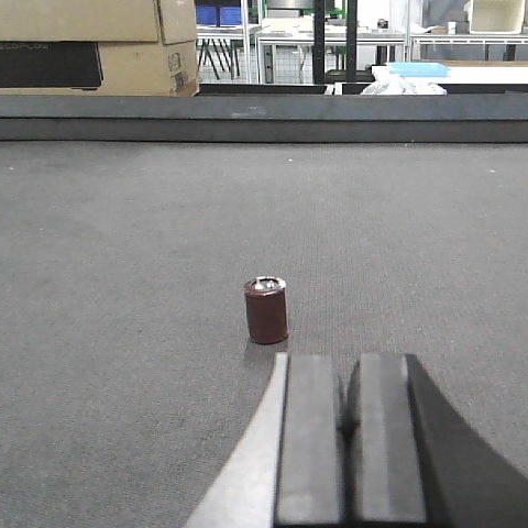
Q: What's the z-distance of the capacitor located at [266, 309] from the camera?
A: 38.6 centimetres.
Q: I'm wondering whether the capacitor located at [266, 309] is less wide than 1.4 centimetres.
A: No.
Q: Let me know the length of the capacitor located at [266, 309].
A: 5.0 centimetres.
